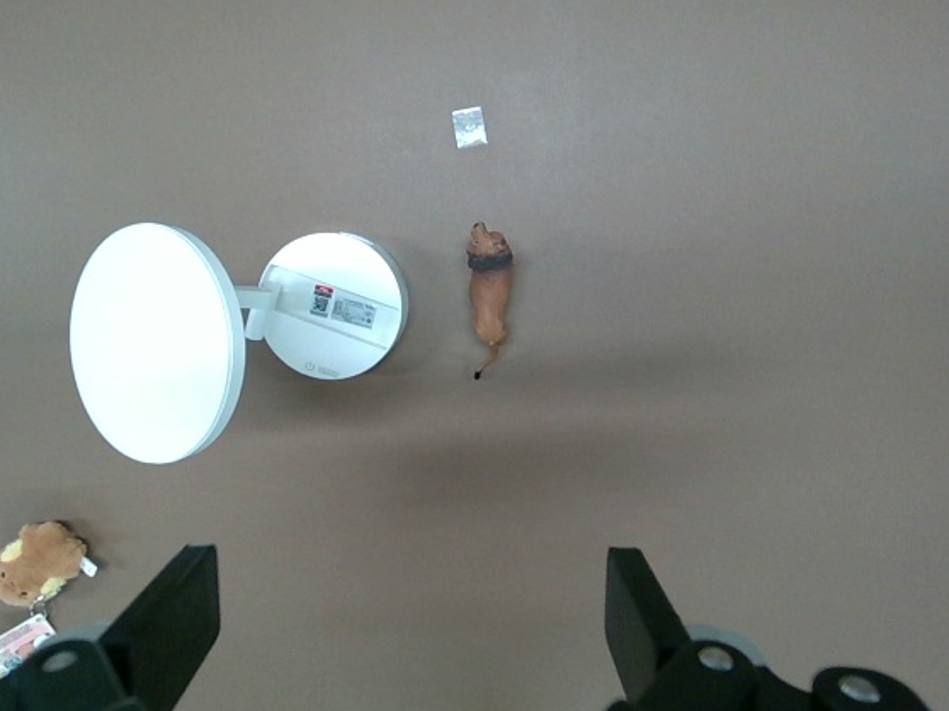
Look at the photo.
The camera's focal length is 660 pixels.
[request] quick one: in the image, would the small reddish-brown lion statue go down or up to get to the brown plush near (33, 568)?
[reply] down
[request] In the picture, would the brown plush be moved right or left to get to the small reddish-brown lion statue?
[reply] right
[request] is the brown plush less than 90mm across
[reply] yes
